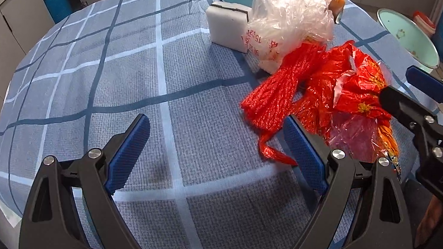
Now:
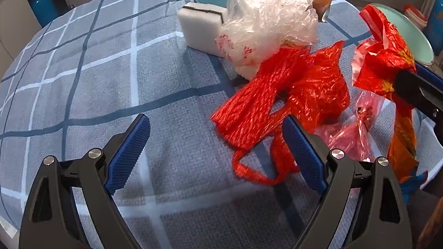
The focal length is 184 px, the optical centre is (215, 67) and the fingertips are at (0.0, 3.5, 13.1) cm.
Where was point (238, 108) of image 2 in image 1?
[266, 94]
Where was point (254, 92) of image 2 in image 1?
[279, 81]
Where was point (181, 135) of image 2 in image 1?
[209, 121]
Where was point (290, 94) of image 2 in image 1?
[309, 85]
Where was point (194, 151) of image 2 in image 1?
[222, 136]
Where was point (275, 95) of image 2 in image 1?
[297, 85]
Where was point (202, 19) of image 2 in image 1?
[229, 16]
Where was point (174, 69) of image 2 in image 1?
[201, 61]
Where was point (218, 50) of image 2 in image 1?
[243, 45]
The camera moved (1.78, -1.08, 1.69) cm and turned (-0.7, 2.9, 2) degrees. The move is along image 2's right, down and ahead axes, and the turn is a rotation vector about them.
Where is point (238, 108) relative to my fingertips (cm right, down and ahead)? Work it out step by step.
Match in image 1: (266, 94)
Lens distortion: too large to triangulate
Depth: about 13.1 cm
Right of the camera = (x - centre x) * depth / focal length = (238 - 215) * 13.1 / 184 = 1.6 cm
Down from the camera = (y - centre y) * depth / focal length = (108 - 67) * 13.1 / 184 = 2.9 cm
From the fingertips = (right, down, depth) - fingertips = (1.6, 2.9, 13.1) - (0.0, 3.5, 13.1) = (1.6, -0.6, 0.0) cm
Would the fingertips close on that exact spot? yes
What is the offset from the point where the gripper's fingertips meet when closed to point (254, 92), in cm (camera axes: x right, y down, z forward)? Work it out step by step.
Match in image 1: (279, 81)
Lens distortion: small
With the camera's turn undone = (279, 81) rotated by (0.7, -2.9, -2) degrees = (269, 76)
Disparity in y = 76 - 92 = -16 px
Pixels from centre = 76 - 67 = 9 px
Depth = (focal length * move down - pixels from centre * move ahead) / disparity = (184 * (-1.08) - 9 * 1.69) / (-16) = (-198.72 - 15.21) / (-16) = -213.93 / (-16) = 13.4 cm
Right of the camera = (x - centre x) * depth / focal length = (254 - 215) * 13.4 / 184 = 2.8 cm
Down from the camera = (y - centre y) * depth / focal length = (92 - 67) * 13.4 / 184 = 1.8 cm
From the fingertips = (right, down, depth) - fingertips = (2.8, 1.8, 13.4) - (0.0, 3.5, 13.1) = (2.8, -1.7, 0.3) cm
Would the fingertips close on that exact spot? maybe
